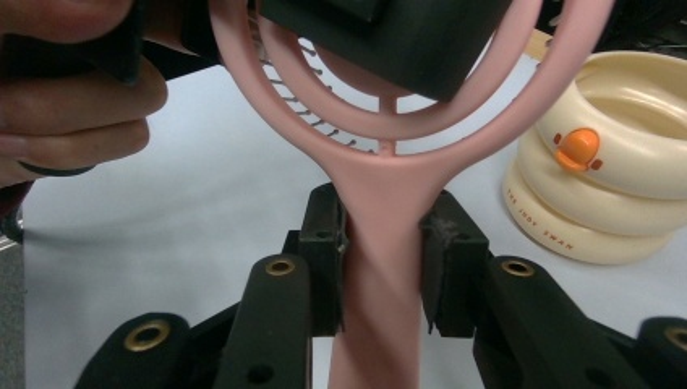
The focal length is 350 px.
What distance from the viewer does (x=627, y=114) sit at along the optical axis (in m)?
0.231

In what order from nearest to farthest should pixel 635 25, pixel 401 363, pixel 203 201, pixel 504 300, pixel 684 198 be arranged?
pixel 504 300, pixel 401 363, pixel 684 198, pixel 203 201, pixel 635 25

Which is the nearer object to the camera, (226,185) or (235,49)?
(235,49)

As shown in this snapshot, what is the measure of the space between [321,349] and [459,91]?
176mm

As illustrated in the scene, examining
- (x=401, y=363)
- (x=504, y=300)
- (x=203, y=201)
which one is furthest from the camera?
(x=203, y=201)

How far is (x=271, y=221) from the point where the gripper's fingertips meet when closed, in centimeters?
16.1

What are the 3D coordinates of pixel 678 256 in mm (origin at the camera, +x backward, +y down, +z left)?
(-225, 40, -216)

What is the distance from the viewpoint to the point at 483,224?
24.9 centimetres

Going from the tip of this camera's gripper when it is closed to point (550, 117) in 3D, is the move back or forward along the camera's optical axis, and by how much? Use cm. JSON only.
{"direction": "forward", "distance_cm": 7.8}

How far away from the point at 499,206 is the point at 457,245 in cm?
21.3

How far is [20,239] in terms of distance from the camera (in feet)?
0.856

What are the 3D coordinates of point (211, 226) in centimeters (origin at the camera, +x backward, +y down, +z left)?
(-26.1, 2.4, 9.8)

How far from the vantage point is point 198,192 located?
284mm

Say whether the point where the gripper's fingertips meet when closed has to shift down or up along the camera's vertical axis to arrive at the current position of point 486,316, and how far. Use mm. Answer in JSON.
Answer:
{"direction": "down", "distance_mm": 17}

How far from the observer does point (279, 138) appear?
321 millimetres

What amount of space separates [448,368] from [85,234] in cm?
26.8

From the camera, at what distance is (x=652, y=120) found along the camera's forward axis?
0.730ft

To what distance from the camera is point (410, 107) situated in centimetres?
34.1

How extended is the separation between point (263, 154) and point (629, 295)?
0.278m

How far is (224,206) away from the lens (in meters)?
0.273

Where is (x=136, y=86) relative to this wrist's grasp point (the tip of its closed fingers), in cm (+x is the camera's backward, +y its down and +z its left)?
(-0.2, -4.2, 7.6)

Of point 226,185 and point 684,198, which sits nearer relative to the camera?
point 684,198

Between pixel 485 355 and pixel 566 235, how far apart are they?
177mm

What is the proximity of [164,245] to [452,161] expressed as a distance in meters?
0.240

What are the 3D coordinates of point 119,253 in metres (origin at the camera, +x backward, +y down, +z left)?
(-0.249, 0.042, 0.160)

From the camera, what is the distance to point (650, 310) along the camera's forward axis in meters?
0.205

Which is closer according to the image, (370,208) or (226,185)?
(370,208)
